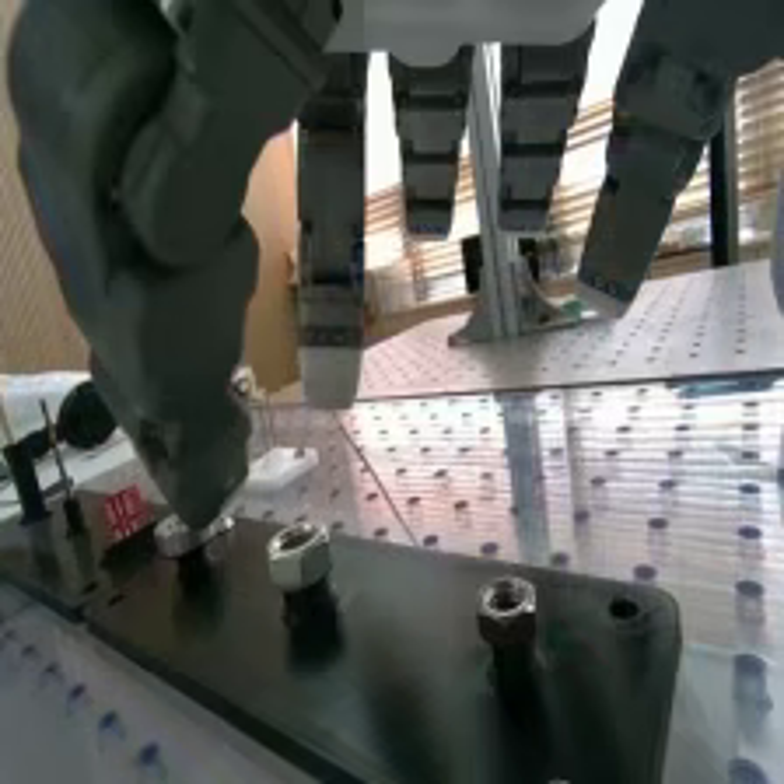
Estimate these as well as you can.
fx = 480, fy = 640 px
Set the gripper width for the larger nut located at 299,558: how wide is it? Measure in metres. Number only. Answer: 0.018
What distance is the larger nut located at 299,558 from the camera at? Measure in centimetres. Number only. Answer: 14.5
